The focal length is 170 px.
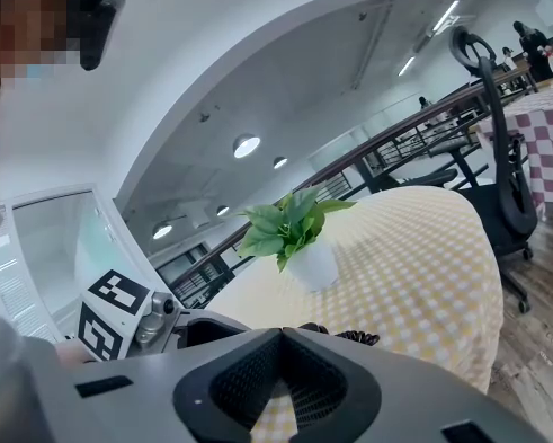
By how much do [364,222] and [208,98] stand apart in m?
3.30

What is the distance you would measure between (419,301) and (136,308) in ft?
0.99

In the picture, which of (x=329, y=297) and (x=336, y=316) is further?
(x=329, y=297)

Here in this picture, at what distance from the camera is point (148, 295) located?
0.486 feet

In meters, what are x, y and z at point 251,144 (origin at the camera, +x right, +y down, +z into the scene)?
(-0.417, -1.296, 2.790)

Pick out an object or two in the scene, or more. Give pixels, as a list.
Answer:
- coiled cord [359, 337]

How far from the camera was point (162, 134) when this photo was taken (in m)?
1.35

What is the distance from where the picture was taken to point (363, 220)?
0.49 meters

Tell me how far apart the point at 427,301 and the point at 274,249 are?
21.9 cm

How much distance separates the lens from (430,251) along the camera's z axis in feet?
0.65

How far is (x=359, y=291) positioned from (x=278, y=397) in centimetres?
18.5

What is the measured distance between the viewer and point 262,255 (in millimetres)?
261

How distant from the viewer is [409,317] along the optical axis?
0.449 feet

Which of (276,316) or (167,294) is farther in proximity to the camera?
(276,316)

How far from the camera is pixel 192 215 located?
181.59 inches

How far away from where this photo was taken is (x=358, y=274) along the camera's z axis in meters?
0.27

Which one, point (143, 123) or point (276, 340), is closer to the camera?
point (276, 340)

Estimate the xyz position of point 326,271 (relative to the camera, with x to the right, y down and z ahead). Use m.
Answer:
(0.090, 0.088, 0.289)
